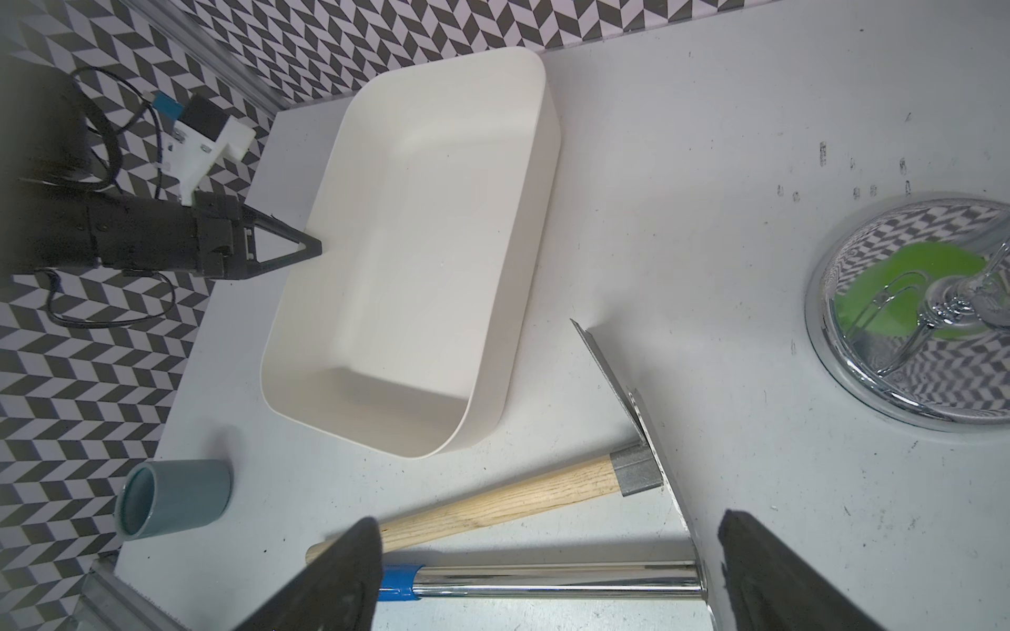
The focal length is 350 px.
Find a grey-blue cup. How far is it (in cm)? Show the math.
Location: (175, 497)
Edge pixels: (168, 460), (180, 531)
Size in pixels = √((180 − 168)² + (531 − 460)²) = 72 px
True size ≈ 7.7 cm
Depth = focal length × true size / size in pixels = 350 × 7.7 / 72 = 37.4 cm
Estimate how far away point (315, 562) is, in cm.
7.2
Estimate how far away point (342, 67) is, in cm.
54.0
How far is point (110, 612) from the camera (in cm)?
45.3
